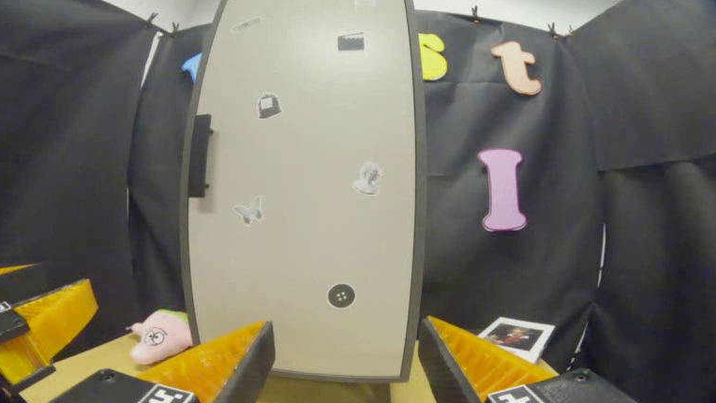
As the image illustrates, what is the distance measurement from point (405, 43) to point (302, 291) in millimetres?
464

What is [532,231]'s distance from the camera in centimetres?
103.7

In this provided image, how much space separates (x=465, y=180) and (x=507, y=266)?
0.413m

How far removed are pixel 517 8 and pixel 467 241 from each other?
56.23 inches

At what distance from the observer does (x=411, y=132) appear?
1.362ft

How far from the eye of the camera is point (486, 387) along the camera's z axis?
0.269 ft

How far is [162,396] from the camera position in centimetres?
5.8

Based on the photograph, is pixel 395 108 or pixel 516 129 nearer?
pixel 395 108

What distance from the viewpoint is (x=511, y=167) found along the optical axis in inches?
41.23

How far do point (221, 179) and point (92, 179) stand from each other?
0.968 meters

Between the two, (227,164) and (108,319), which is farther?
(108,319)

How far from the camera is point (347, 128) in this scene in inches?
16.56

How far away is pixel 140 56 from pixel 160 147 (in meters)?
0.645

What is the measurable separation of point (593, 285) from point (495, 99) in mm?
913

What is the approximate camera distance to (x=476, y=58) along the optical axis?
109.8cm

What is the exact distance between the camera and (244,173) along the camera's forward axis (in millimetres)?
422

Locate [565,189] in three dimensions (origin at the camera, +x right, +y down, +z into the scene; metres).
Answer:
(0.832, -0.059, 1.010)

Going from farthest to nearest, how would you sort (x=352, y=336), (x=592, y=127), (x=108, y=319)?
1. (x=592, y=127)
2. (x=108, y=319)
3. (x=352, y=336)

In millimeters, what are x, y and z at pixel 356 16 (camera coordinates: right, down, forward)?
(2, -360, 431)

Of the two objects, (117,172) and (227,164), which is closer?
(227,164)

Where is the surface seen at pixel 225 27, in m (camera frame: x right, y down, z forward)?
(-0.241, -0.370, 0.438)

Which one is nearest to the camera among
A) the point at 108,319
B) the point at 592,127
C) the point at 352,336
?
the point at 352,336

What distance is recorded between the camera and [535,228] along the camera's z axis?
1.035 m
